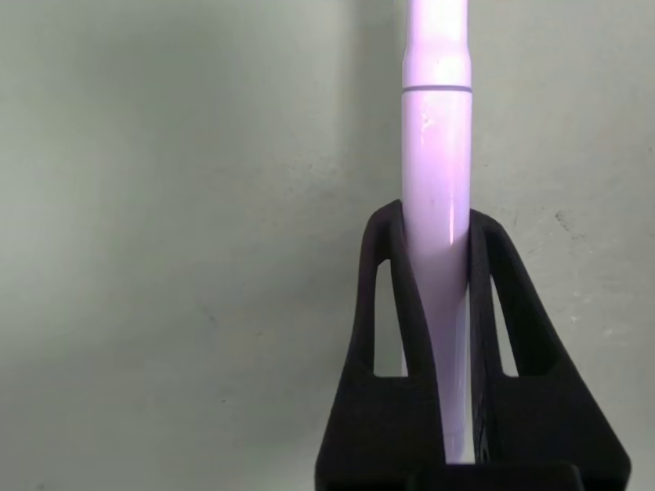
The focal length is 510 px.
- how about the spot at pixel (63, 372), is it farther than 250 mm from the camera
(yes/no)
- No
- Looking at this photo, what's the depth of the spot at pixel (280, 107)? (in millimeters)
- 153 mm
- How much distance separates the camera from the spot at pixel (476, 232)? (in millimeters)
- 138 mm
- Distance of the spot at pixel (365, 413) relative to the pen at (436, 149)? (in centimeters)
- 7.6 cm
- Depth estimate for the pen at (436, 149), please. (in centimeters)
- 13.7 cm
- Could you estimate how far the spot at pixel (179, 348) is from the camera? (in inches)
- 6.5 in
